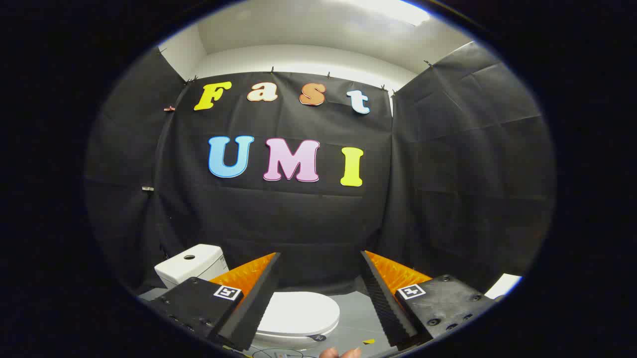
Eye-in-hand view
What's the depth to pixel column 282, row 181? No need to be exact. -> 0.96 meters from the camera.
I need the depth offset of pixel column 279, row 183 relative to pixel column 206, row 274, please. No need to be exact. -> Around 0.59 meters, I think.
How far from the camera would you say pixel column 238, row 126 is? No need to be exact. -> 0.91 meters or so.
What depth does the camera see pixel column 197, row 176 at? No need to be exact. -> Roughly 0.81 meters.
